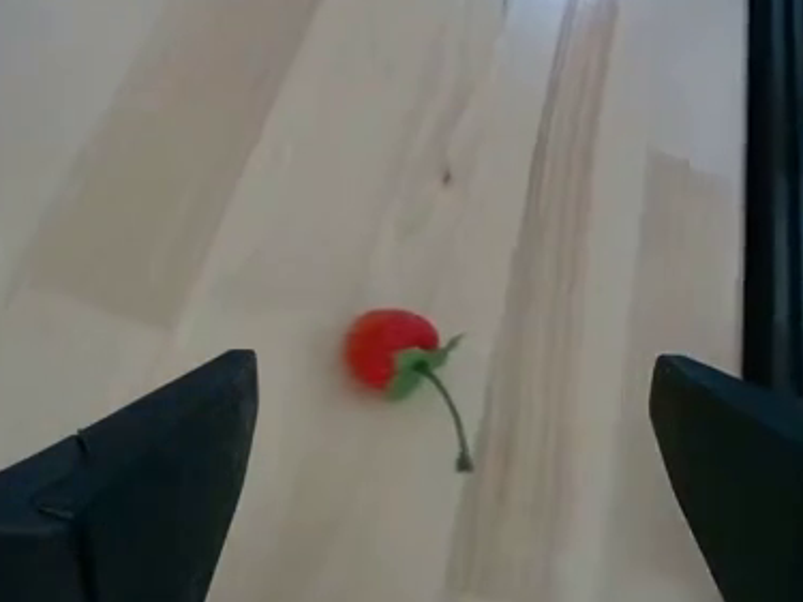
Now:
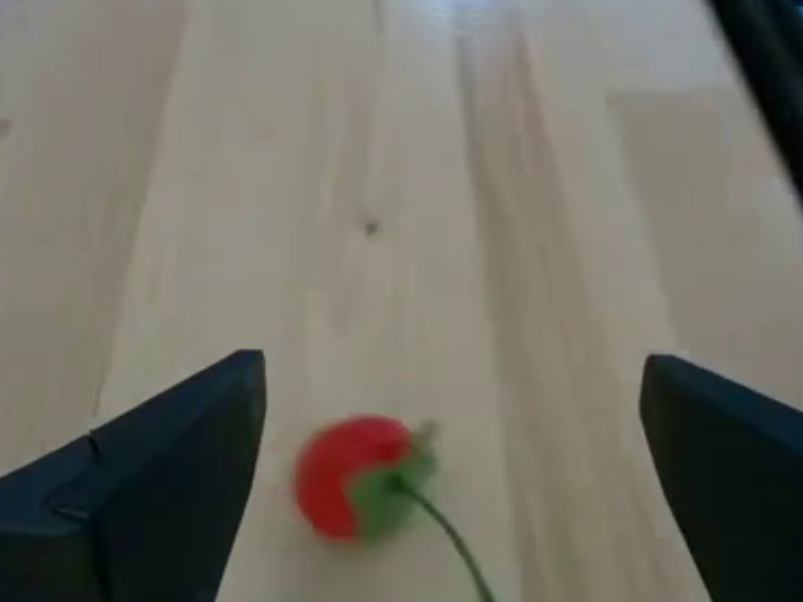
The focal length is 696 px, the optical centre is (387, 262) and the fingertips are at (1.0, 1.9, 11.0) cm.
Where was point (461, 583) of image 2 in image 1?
[448, 441]
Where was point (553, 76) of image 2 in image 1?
[616, 118]
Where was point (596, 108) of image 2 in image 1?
[637, 161]
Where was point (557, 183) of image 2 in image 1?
[589, 205]
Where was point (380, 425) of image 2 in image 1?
[421, 323]
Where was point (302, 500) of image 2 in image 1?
[352, 356]
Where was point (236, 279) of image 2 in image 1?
[336, 177]
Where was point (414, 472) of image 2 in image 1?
[433, 362]
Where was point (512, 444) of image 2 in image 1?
[500, 368]
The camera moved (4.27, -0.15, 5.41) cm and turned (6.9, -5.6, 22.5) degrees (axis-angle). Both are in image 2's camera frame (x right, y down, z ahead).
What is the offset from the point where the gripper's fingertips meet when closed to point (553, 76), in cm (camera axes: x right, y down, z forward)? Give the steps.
Match in image 1: (616, 118)
Lens distortion: small
Without the rotation = (616, 118) rotated by (-6.9, 5.6, -22.5) degrees = (627, 108)
Disparity in x = 627 - 553 = 74 px
Pixels from centre = 627 - 387 = 240 px
Depth = (focal length * move right - pixels from centre * move ahead) / disparity = (696 * 4.27 - 240 * 5.41) / 74 = (2971.92 - 1298.4) / 74 = 1673.52 / 74 = 22.6 cm
Right of the camera = (x - centre x) * depth / focal length = (553 - 387) * 22.6 / 696 = 5.4 cm
Down from the camera = (y - centre y) * depth / focal length = (76 - 262) * 22.6 / 696 = -6.0 cm
From the fingertips = (right, down, depth) - fingertips = (5.4, -6.0, 22.6) - (1.0, 1.9, 11.0) = (4.4, -7.9, 11.6) cm
Between the fingers? no
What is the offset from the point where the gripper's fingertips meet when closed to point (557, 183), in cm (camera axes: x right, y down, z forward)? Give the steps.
Match in image 1: (589, 205)
Lens distortion: small
Without the rotation = (589, 205) rotated by (-6.9, 5.6, -22.5) degrees = (639, 198)
Disparity in x = 639 - 557 = 82 px
Pixels from centre = 639 - 387 = 252 px
Depth = (focal length * move right - pixels from centre * move ahead) / disparity = (696 * 4.27 - 252 * 5.41) / 82 = (2971.92 - 1363.32) / 82 = 1608.6 / 82 = 19.6 cm
Right of the camera = (x - centre x) * depth / focal length = (557 - 387) * 19.6 / 696 = 4.8 cm
Down from the camera = (y - centre y) * depth / focal length = (183 - 262) * 19.6 / 696 = -2.2 cm
From the fingertips = (right, down, depth) - fingertips = (4.8, -2.2, 19.6) - (1.0, 1.9, 11.0) = (3.8, -4.1, 8.6) cm
Between the fingers? no
